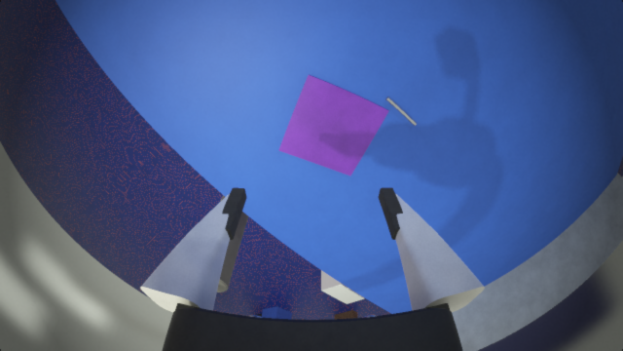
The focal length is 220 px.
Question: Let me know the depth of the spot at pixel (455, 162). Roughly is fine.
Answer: approximately 24 centimetres

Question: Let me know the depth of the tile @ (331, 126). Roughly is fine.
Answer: approximately 21 centimetres

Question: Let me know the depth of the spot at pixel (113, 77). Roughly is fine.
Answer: approximately 17 centimetres

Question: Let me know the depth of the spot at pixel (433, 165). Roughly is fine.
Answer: approximately 24 centimetres

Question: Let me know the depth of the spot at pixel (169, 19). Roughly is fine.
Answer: approximately 15 centimetres

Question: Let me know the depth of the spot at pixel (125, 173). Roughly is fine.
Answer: approximately 122 centimetres

